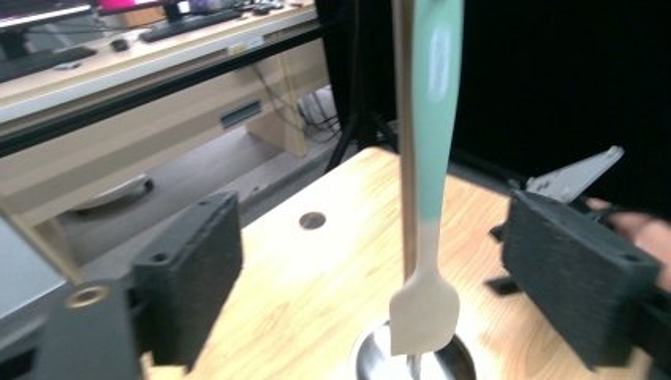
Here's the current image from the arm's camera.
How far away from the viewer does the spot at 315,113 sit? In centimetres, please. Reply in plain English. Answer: The depth of the spot at 315,113 is 215.9 cm.
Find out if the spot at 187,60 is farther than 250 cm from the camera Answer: nope
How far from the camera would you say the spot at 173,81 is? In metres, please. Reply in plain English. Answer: The range from the camera to the spot at 173,81 is 1.035 m.
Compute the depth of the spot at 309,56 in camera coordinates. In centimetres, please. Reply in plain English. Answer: In this image, the depth of the spot at 309,56 is roughly 173.8 cm.
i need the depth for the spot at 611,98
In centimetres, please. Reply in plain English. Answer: Seen from the camera, the spot at 611,98 lies at a depth of 107.0 cm.
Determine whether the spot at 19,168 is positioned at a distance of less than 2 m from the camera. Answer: yep
